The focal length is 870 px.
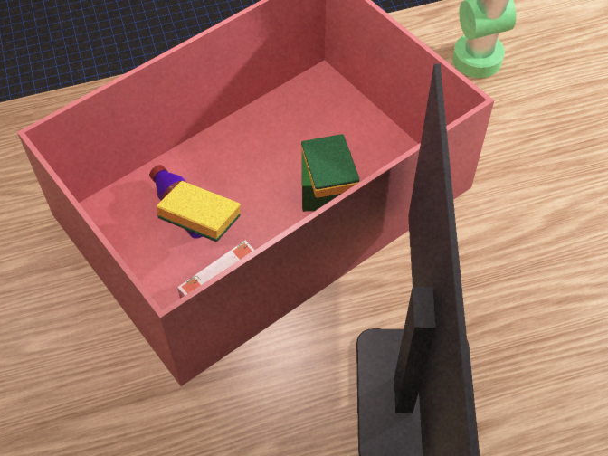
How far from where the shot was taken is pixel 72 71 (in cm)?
256.2

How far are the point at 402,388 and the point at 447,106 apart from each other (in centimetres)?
48.3

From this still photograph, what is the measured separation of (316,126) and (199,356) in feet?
1.691

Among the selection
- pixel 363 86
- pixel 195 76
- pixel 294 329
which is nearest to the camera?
pixel 294 329

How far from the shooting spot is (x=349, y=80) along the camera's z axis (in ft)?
5.353

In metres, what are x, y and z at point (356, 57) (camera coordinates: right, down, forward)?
(0.094, -0.307, 1.568)

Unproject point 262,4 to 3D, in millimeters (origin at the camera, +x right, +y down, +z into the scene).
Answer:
(-69, -372, 1445)

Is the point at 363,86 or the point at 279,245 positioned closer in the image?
the point at 279,245

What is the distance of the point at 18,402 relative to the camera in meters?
1.284

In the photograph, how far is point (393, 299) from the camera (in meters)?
1.381

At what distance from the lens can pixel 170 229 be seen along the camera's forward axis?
1.453 meters

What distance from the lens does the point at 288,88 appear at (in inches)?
64.15

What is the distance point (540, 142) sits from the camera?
5.107 feet

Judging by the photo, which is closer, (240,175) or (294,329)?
(294,329)

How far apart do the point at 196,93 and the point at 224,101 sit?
0.079 m

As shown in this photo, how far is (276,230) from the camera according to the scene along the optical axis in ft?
4.761

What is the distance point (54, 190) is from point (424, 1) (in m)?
1.736
